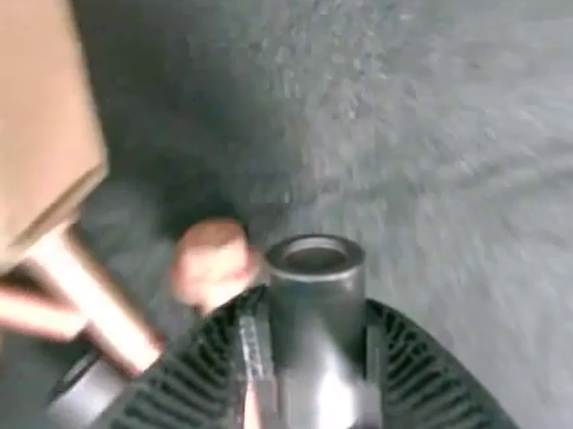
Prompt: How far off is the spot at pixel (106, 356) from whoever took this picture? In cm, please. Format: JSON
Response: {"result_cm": 17}

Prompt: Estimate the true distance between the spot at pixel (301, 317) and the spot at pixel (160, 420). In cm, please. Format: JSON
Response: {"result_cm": 3}

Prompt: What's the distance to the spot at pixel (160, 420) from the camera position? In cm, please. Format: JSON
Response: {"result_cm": 9}

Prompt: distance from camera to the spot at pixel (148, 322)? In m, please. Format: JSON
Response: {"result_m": 0.17}

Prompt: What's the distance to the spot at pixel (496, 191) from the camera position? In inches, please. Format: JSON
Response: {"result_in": 6}

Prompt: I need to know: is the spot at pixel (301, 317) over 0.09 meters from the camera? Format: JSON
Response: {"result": true}

